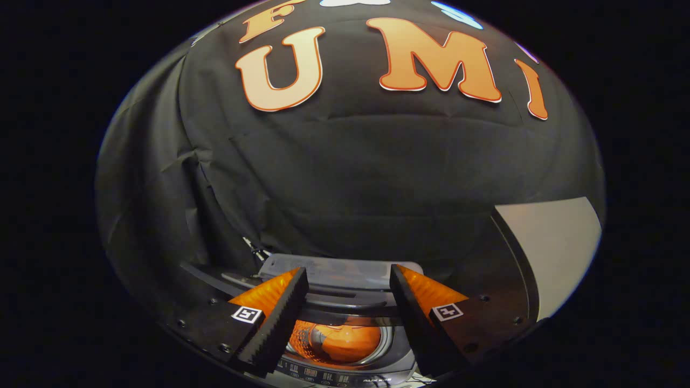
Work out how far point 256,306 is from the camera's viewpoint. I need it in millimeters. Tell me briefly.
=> Measured from the camera, point 256,306 is 73 millimeters away.
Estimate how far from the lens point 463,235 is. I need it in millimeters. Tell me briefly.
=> Point 463,235 is at a depth of 600 millimeters.
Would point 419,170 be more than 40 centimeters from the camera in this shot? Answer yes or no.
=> yes
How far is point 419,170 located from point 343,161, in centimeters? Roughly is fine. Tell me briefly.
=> distance from point 419,170 to point 343,161 is roughly 23 centimeters
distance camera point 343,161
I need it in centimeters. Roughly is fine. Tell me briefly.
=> The distance between the lens and point 343,161 is 52 centimeters.
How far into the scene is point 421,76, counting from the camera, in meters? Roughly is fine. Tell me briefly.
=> In this image, the depth of point 421,76 is roughly 0.32 meters.
